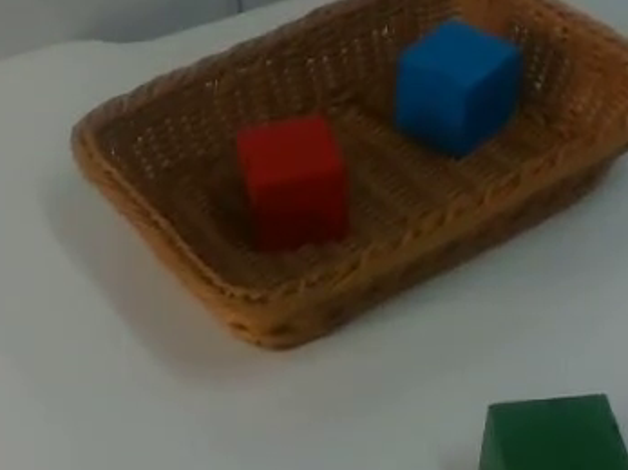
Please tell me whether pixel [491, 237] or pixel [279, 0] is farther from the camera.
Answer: pixel [279, 0]
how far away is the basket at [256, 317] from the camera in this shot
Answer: 19.7 inches
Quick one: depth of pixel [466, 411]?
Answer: 20.9 inches
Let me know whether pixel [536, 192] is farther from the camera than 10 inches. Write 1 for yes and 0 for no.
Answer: 1
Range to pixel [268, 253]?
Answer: 23.6 inches
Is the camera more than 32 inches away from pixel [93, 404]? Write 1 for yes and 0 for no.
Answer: 0
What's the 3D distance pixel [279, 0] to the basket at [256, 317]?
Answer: 16.1 inches
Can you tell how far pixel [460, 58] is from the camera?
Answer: 25.1 inches
